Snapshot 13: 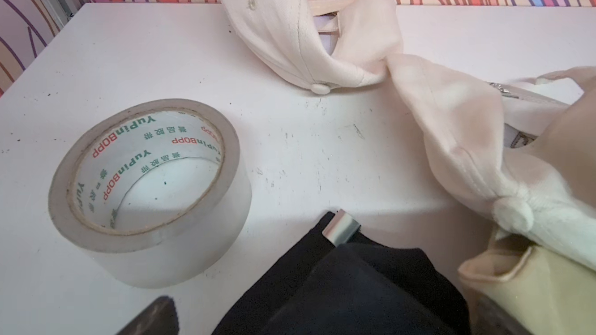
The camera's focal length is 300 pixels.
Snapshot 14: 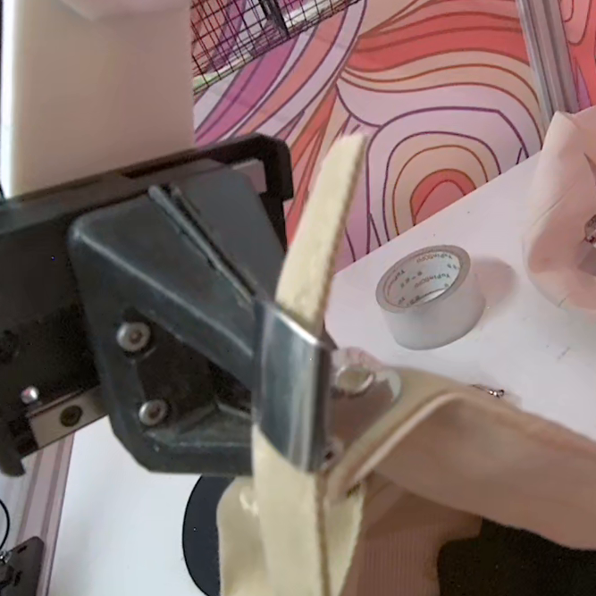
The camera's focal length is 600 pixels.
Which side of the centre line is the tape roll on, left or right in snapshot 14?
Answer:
right
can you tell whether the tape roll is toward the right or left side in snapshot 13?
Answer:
left
